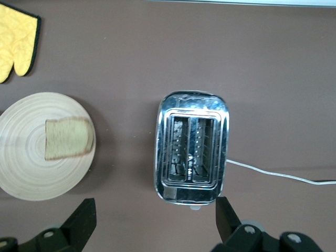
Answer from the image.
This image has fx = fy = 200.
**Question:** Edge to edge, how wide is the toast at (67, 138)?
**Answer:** From the image, the width of the toast at (67, 138) is estimated at 146 mm.

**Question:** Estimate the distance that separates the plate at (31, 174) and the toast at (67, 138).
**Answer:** Measured point to point, the plate at (31, 174) and the toast at (67, 138) are 152 mm apart.

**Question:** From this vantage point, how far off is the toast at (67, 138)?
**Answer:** In camera coordinates, the toast at (67, 138) has a depth of 595 mm.

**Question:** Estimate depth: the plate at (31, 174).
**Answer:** The depth at the plate at (31, 174) is 600 mm.

